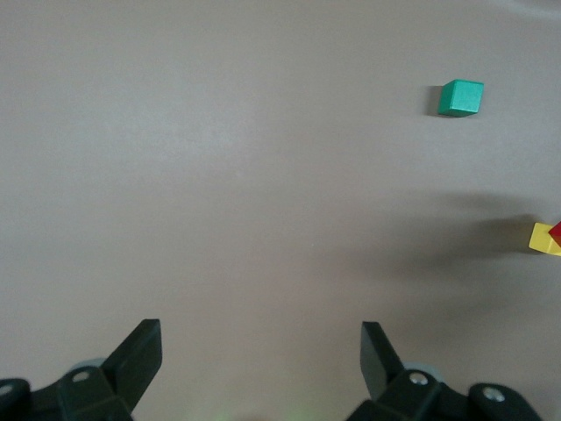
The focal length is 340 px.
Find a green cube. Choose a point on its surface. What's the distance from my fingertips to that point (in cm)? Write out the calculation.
Where the fingertips would meet: at (261, 342), depth ~ 16.4 cm
Green cube: at (460, 98), depth ~ 56.9 cm
Forward = object depth - fingertip depth = 56.9 - 16.4 = 40.5 cm
Right of the fingertips ~ 31.0 cm
Down from the fingertips ~ -25.7 cm
Straight-line distance = sqrt(forward**2 + right**2 + down**2) = sqrt(40.5**2 + 31.0**2 + (-25.7)**2) = 57.1 cm
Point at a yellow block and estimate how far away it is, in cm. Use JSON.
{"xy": [542, 241], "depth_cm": 61.5}
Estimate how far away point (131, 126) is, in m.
0.63
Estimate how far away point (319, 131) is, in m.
0.62
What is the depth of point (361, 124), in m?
0.62
